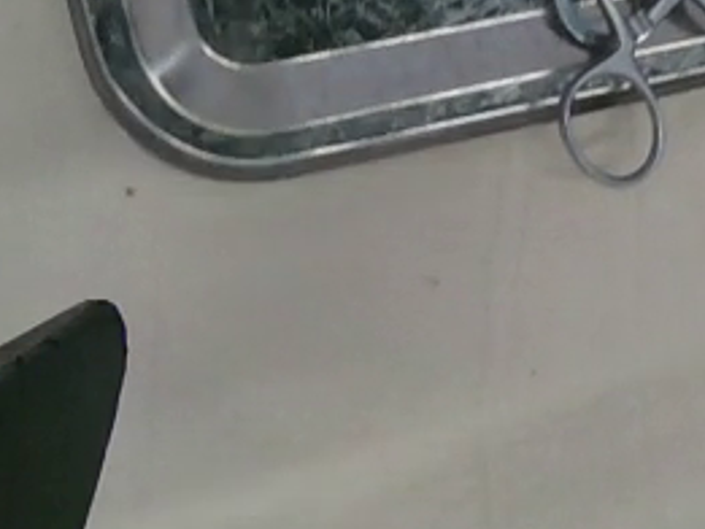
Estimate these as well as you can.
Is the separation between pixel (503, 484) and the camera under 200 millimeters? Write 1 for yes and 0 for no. 0
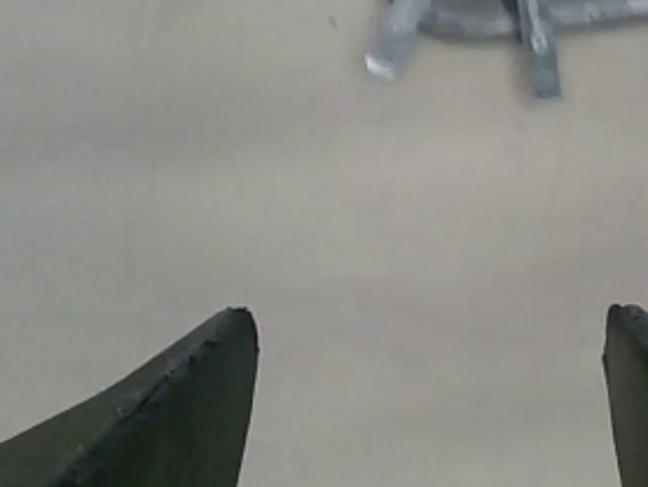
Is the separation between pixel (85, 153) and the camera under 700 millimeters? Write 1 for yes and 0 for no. 1
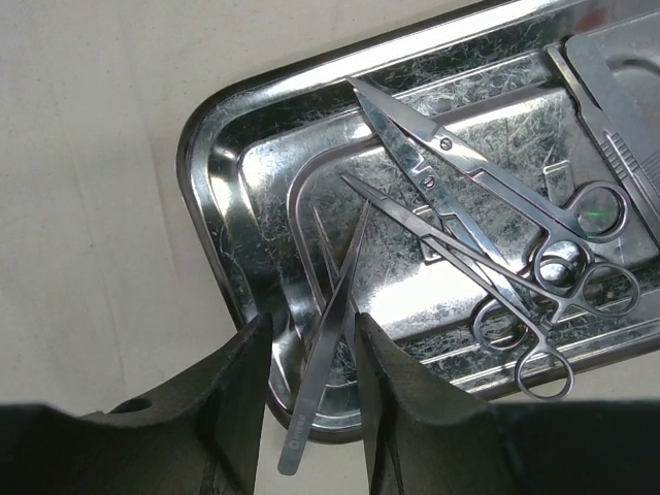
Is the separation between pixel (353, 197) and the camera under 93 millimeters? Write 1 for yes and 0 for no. 0
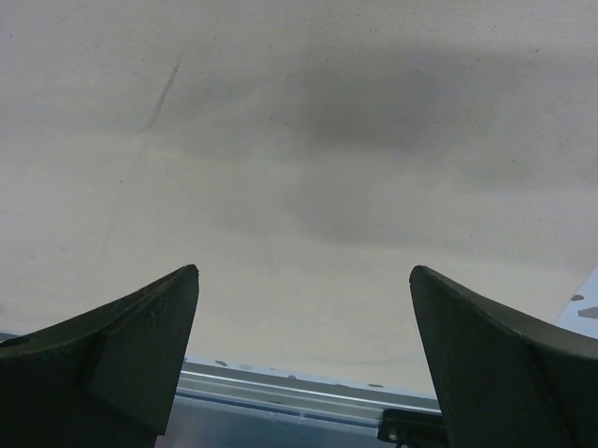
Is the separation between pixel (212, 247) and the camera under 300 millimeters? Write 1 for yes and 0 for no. 1
